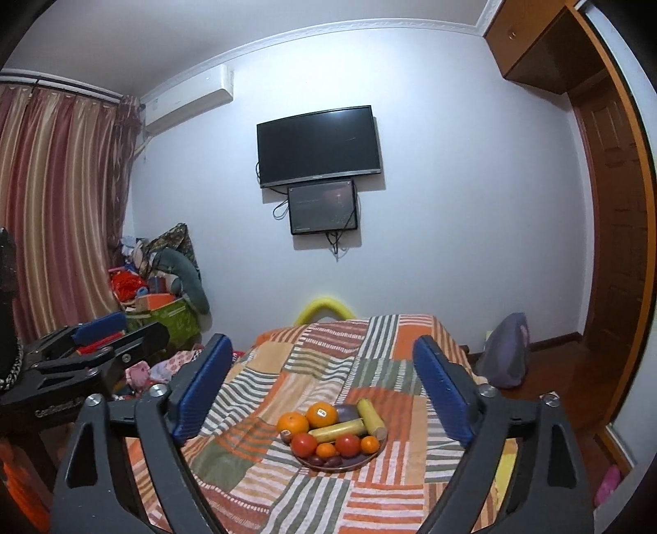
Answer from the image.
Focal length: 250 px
depth at point 138,285:
1.5 metres
real distance point 525,275 to the grey bag at 507,355:
0.6 metres
camera-to-grey bag at 507,355 distance:
1.1 metres
distance from camera to point 480,224:
1.3 metres
point 185,146 or point 185,399 farther away:
point 185,146
lens-to-point 525,275 distance:
1.3 metres
